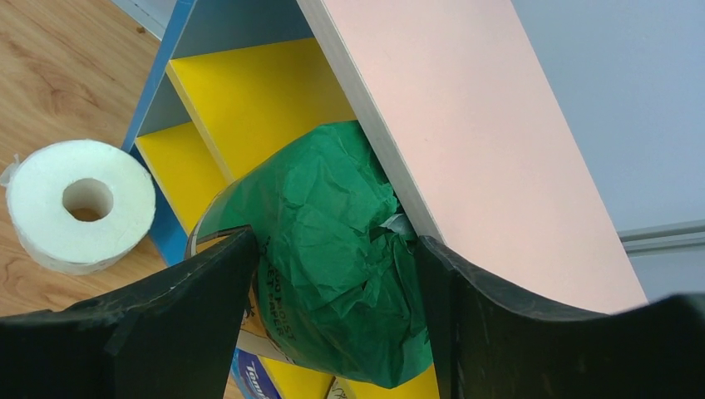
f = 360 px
extra camera distance pixel (x=429, y=129) compared to pixel (x=325, y=298) - 2.8 cm
range pixel (x=121, y=316) to pixel (x=97, y=199) - 33.3 cm
depth at pixel (x=121, y=316) - 6.6 cm
camera-nearest of pixel (x=344, y=284) and pixel (x=97, y=199) - pixel (x=344, y=284)
pixel (x=324, y=308) depth value - 12.3 cm
